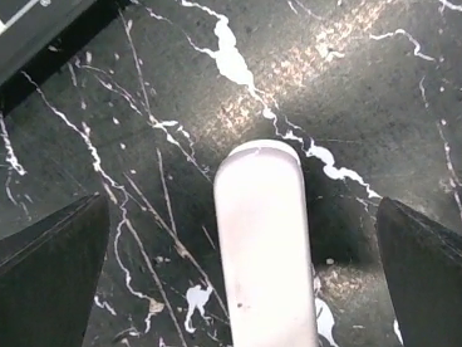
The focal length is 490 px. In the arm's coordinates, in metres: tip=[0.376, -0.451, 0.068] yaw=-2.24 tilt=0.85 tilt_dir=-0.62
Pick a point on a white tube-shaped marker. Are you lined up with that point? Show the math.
White tube-shaped marker: pixel (261, 214)
Going straight down, the gripper lands at: (242, 209)
Error right in the image ≈ 0.006 m
Error up in the image ≈ -0.001 m
Image right, in the arm's axes = (cos(yaw), sin(yaw)) = (cos(-2.24), sin(-2.24)) = (-0.620, -0.784)
Image up, in the arm's axes = (-sin(yaw), cos(yaw)) = (0.784, -0.620)
Move = error right × image right + error up × image up = 0.006 × (-0.620, -0.784) + (-0.001) × (0.784, -0.620) = (-0.005, -0.004) m
Goal = tip + move = (0.376, -0.451) + (-0.005, -0.004) = (0.371, -0.455) m
Length of the move = √((-0.005)² + (-0.004)²) = 0.006 m
Lined up (within 0.02 m)? 0.006 < 0.02, so yes
